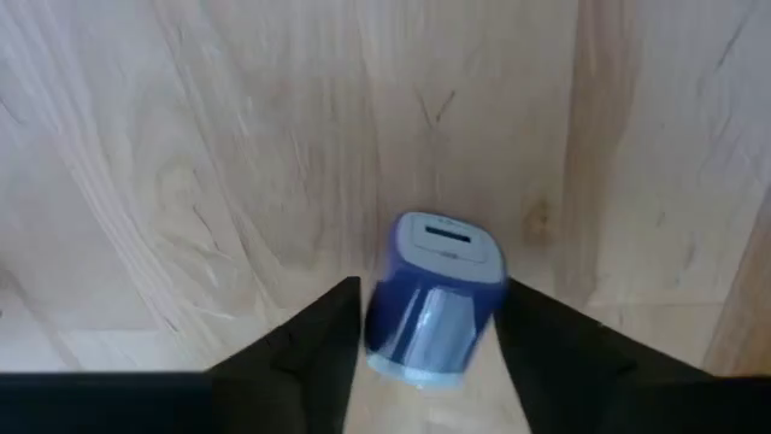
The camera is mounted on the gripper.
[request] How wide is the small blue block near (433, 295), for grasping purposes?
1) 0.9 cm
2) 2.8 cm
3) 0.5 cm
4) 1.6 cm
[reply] 2
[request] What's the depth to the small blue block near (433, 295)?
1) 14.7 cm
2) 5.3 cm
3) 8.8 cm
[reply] 3
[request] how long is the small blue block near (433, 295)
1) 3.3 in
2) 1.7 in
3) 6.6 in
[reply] 2
